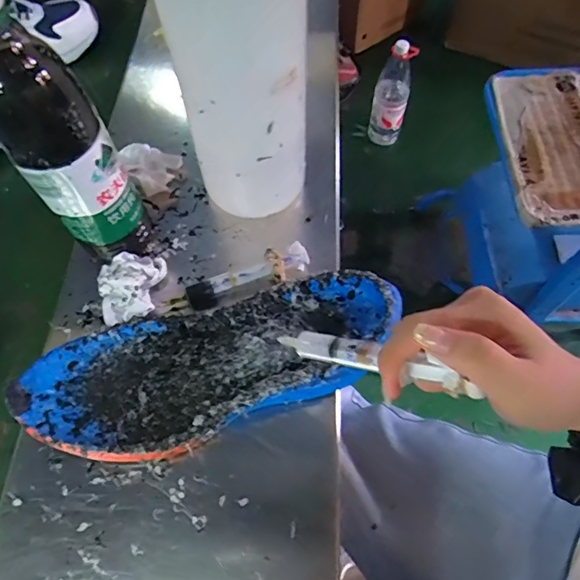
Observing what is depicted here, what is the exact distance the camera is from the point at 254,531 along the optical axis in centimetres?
32.7

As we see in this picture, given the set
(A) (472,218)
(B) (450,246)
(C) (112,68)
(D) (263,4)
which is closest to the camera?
(D) (263,4)

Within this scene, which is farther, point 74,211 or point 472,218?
point 472,218

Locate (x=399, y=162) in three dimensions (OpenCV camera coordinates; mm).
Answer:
(342, -398, 1502)

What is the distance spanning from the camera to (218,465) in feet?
1.133

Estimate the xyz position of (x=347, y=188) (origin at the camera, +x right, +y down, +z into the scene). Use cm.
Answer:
(18.6, -33.1, 156.6)

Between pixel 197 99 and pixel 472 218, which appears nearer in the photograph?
pixel 197 99

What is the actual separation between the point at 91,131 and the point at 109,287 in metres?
0.122

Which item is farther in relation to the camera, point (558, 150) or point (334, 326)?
point (558, 150)

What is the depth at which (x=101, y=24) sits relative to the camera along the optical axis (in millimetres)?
606

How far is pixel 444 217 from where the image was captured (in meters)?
1.279

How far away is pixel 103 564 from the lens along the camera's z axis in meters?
0.319

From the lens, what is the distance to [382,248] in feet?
5.040

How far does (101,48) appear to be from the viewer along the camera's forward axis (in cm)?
59.4

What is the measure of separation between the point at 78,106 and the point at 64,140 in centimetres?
2.3

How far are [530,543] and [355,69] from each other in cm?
149.2

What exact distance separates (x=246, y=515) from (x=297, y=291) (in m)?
0.163

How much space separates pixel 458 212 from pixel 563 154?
14.84 inches

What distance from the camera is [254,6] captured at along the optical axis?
0.898 ft

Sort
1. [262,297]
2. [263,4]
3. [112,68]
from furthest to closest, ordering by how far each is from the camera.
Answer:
[112,68], [262,297], [263,4]

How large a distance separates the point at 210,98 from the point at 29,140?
11.6cm

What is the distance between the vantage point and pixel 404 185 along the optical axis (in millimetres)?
1427

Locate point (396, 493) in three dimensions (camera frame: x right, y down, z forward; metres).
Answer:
(0.116, 0.222, 0.526)
